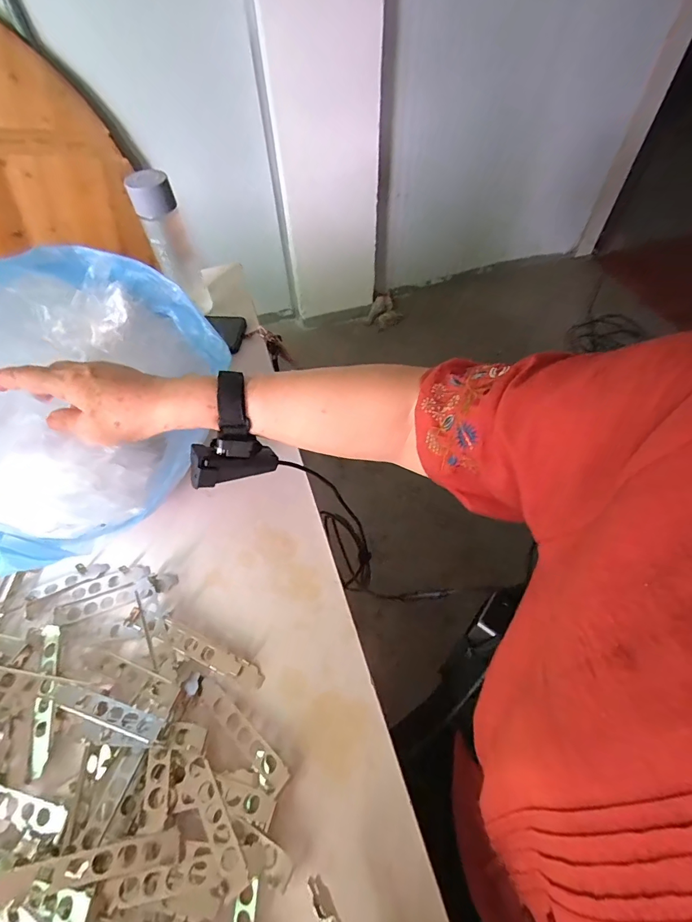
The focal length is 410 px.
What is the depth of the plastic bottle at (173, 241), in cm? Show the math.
Edges: (145, 169), (203, 313)
Physical size ≈ 23.4 cm
Size in the image = √((203 - 145)² + (313 - 169)²) = 155 px
Distance = focal length × physical size / size in the image = 410 × 23.4 / 155 = 61.9 cm
